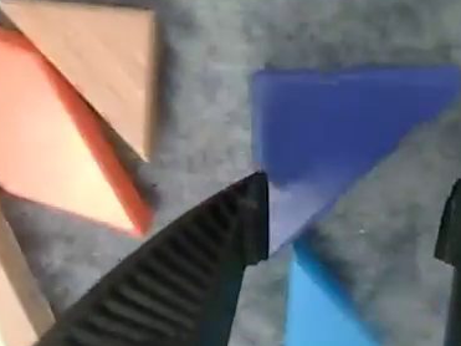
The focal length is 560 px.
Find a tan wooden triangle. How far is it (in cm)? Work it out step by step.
Position in the image: (96, 59)
Endpoints: (69, 80), (144, 9)
Size in pixels = sqrt((144 - 69)**2 + (80 - 9)**2) = 103 px
Actual size ~ 2.4 cm
Depth = focal length * actual size / size in pixels = 560 * 2.4 / 103 = 13.0 cm
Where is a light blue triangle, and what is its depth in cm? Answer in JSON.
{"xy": [317, 326], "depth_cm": 14.3}
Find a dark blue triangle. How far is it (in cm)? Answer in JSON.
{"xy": [329, 121], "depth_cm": 12.7}
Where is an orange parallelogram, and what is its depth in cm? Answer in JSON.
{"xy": [20, 121], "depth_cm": 13.0}
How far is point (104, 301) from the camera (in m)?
0.088
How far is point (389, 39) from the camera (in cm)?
12.9
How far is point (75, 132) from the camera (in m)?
0.130
